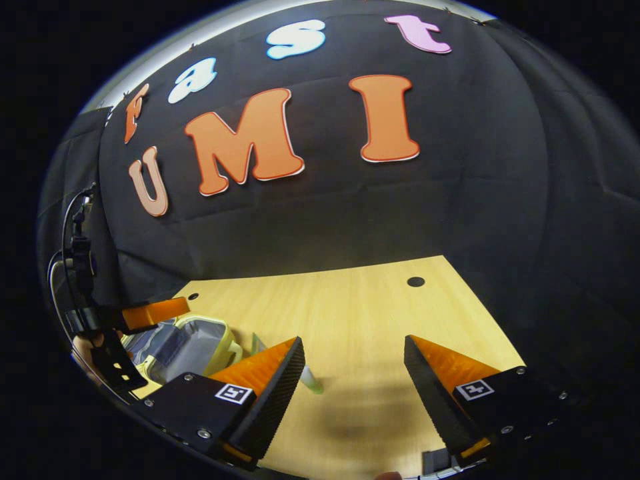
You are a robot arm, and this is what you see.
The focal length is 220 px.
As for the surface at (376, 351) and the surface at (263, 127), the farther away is the surface at (263, 127).
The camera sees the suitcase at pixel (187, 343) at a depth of 47 cm.
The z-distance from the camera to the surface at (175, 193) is 66 cm.
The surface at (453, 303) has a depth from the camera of 45 cm.
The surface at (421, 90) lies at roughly 40 cm from the camera.
